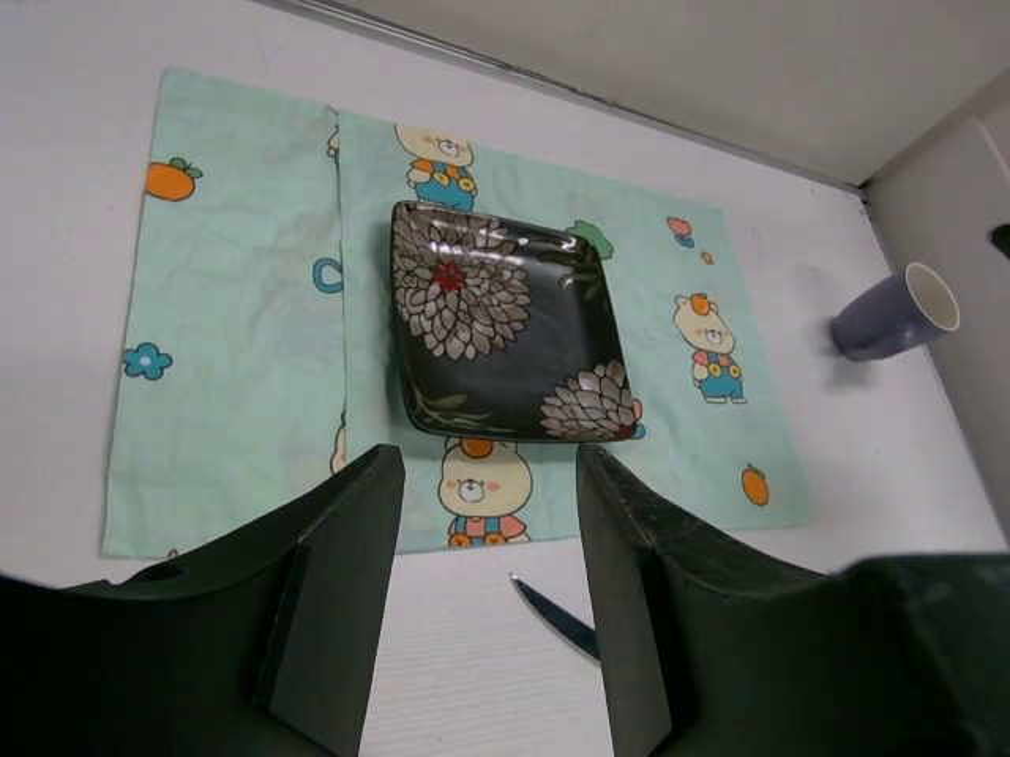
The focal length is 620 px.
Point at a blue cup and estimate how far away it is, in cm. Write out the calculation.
Location: (895, 313)
Opposite edges: (875, 284), (907, 348)
Size in the image = sqrt((907 - 875)^2 + (348 - 284)^2) = 72 px
True size: about 7.6 cm
Depth = focal length * true size / size in the image = 620 * 7.6 / 72 = 65.4 cm
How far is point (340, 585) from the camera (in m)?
0.097
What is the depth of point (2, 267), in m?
0.348
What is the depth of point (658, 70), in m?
0.687
